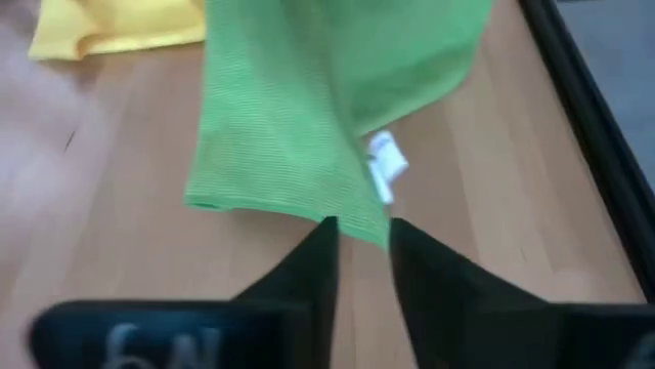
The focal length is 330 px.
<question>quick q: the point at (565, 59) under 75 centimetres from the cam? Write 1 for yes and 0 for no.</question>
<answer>1</answer>
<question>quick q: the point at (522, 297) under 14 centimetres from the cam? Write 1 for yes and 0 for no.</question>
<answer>1</answer>
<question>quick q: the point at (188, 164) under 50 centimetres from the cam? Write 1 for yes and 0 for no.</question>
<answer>1</answer>
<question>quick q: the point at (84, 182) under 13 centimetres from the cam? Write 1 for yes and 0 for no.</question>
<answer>0</answer>
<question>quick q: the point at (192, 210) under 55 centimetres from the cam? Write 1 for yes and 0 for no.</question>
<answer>1</answer>
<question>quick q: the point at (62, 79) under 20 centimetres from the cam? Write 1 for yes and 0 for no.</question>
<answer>0</answer>
